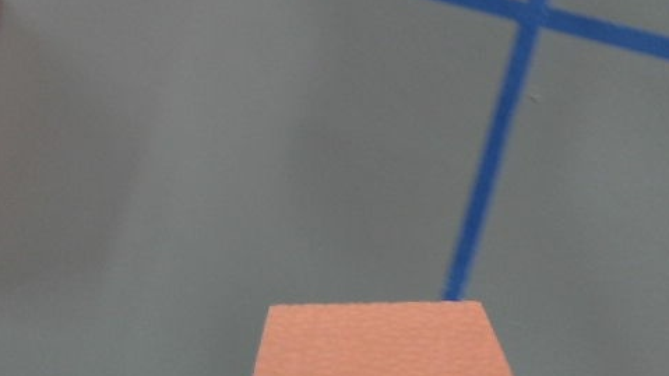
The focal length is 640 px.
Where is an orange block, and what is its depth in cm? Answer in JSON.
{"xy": [362, 371], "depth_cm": 14.0}
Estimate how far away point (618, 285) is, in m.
0.31
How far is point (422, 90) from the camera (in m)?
0.32
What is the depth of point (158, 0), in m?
0.36
